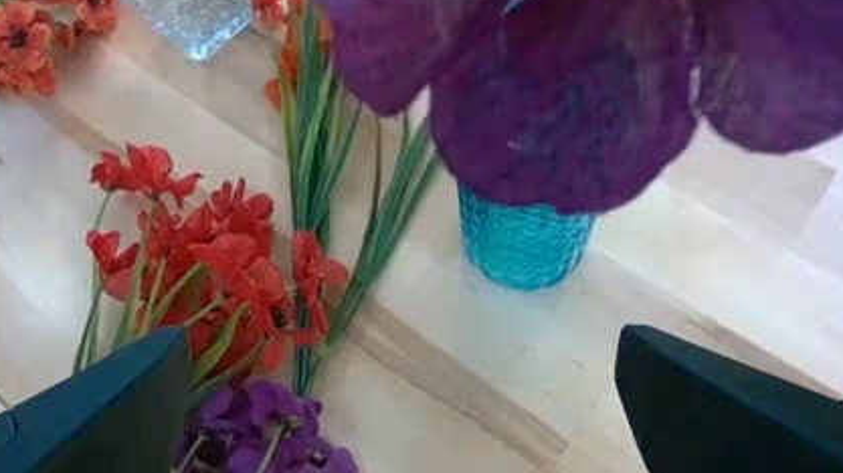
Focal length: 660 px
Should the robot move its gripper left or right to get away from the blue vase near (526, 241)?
Left.

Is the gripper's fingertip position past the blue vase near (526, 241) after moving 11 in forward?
Yes.

